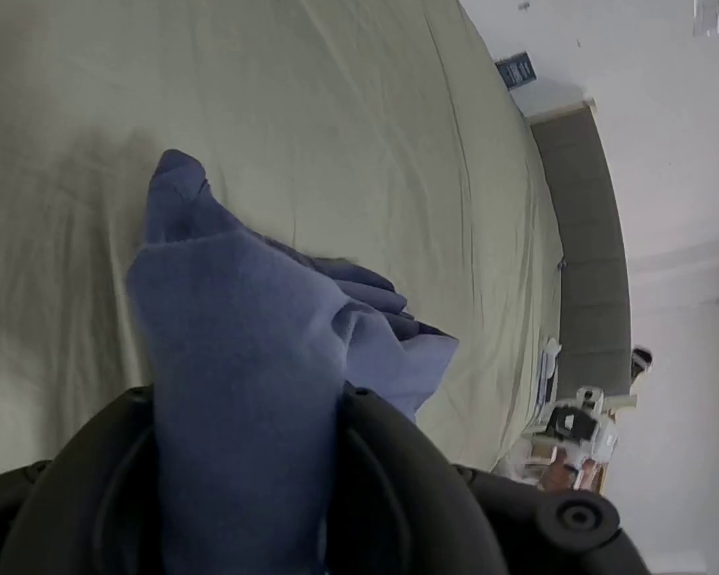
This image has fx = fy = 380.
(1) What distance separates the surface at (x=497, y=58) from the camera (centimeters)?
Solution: approx. 119.8 cm
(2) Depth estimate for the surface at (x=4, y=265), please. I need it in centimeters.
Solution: approx. 9.9 cm
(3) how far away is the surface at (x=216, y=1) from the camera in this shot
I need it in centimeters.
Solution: approx. 18.8 cm
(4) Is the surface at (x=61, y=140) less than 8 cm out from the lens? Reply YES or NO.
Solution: NO
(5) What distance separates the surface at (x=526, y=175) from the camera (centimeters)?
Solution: approx. 97.2 cm
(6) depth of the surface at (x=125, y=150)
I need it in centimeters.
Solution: approx. 14.1 cm
